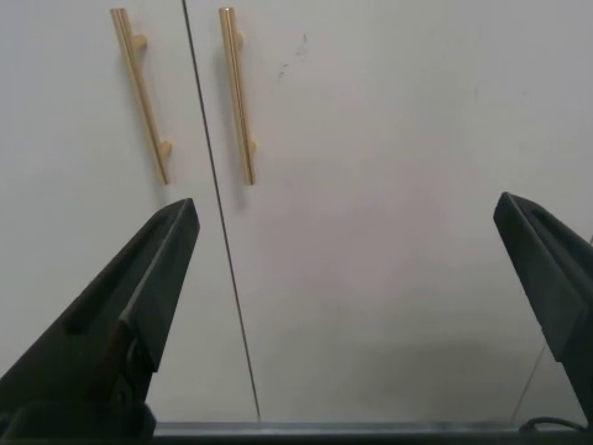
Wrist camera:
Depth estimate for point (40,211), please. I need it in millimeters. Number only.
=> 421
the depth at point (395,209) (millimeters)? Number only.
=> 401
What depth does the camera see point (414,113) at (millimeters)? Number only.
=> 342
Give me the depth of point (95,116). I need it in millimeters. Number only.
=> 359
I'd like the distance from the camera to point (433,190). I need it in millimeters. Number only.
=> 386
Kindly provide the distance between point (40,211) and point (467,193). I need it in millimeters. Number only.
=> 428
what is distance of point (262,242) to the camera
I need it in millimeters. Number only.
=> 433
